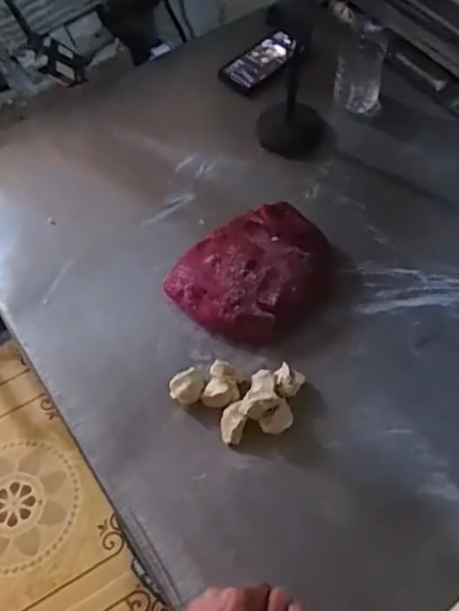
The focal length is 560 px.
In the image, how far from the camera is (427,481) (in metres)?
0.660

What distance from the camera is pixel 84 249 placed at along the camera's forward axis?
843mm

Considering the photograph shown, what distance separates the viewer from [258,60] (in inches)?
40.56

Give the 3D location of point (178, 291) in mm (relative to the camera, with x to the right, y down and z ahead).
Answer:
(-70, -19, 776)

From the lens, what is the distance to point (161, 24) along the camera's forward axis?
4.598ft

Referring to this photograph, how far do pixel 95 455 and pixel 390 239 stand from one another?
517 mm

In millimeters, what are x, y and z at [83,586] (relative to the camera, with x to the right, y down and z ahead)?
(-351, 676, 1346)

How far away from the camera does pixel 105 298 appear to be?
0.803m

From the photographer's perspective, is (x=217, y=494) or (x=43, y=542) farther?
(x=43, y=542)

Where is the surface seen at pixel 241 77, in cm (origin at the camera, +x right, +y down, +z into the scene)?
(2.2, -40.7, 101.4)

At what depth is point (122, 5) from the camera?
1.117 meters

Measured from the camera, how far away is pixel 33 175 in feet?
3.134

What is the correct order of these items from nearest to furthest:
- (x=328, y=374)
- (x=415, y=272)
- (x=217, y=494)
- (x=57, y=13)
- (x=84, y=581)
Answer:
(x=217, y=494) → (x=328, y=374) → (x=415, y=272) → (x=57, y=13) → (x=84, y=581)

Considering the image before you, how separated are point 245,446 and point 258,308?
0.603ft

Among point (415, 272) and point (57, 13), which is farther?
point (57, 13)

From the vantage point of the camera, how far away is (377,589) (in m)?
0.595

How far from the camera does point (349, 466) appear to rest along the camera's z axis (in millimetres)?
664

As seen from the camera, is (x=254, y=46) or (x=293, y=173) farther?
(x=254, y=46)

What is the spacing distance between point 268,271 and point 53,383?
32.4 centimetres

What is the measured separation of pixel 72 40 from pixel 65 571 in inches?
46.89

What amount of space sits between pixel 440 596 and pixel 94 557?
101.6 centimetres

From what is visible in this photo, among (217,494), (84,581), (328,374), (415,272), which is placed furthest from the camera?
(84,581)

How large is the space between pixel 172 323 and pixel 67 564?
2.998 ft
